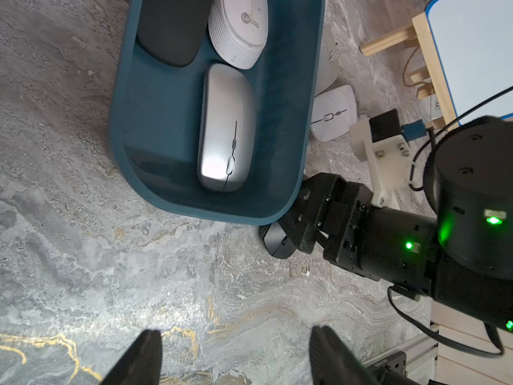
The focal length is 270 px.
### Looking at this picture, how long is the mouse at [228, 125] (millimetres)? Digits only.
107

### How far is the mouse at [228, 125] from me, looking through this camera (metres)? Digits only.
0.237

